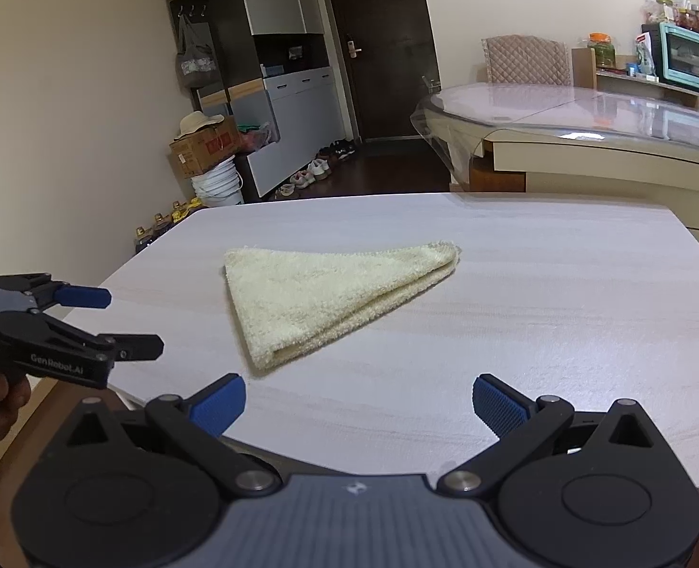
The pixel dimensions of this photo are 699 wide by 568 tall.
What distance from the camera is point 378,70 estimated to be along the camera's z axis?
292.6cm

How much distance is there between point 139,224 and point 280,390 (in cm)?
195.7

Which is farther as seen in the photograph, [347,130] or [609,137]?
[347,130]

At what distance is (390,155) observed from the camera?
9.478 feet

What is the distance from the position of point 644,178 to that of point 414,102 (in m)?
3.038

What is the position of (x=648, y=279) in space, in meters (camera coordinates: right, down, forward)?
(0.273, -0.007, 0.239)

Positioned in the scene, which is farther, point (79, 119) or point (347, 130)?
point (347, 130)

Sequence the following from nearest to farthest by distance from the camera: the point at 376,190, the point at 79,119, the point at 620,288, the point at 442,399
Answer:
the point at 442,399
the point at 620,288
the point at 79,119
the point at 376,190

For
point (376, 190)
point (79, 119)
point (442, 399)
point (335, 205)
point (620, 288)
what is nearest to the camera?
point (442, 399)

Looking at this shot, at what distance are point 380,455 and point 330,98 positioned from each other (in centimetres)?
334.3

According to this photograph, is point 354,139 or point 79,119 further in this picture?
point 354,139

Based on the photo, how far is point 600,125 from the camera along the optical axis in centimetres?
36.4

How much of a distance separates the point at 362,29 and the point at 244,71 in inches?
54.11

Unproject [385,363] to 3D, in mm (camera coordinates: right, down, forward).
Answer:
(25, 54, 240)

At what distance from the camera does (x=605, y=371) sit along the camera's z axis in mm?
185

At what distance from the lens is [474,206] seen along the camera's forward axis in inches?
16.35

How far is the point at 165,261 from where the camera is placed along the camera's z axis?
0.471m

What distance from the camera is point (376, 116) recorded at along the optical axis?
10.540 ft

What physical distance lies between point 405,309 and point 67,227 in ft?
6.029

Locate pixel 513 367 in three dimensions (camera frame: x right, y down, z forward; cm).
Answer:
(10.7, 5.4, 21.0)

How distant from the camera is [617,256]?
0.907ft

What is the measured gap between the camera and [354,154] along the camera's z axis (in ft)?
10.244

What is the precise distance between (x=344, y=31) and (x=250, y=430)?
3618mm
